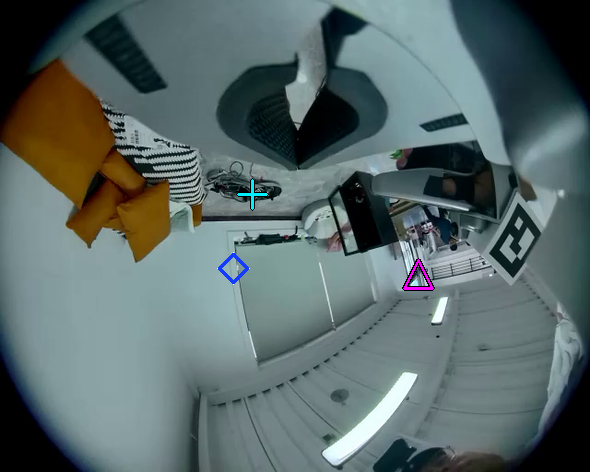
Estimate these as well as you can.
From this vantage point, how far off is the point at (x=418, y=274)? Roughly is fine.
Estimated at 488 cm.
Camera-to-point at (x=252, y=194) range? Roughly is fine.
Its depth is about 158 cm.
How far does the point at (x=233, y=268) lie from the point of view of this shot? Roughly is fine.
203 cm or so.
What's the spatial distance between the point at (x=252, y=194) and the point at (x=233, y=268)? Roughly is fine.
Approximately 118 cm.
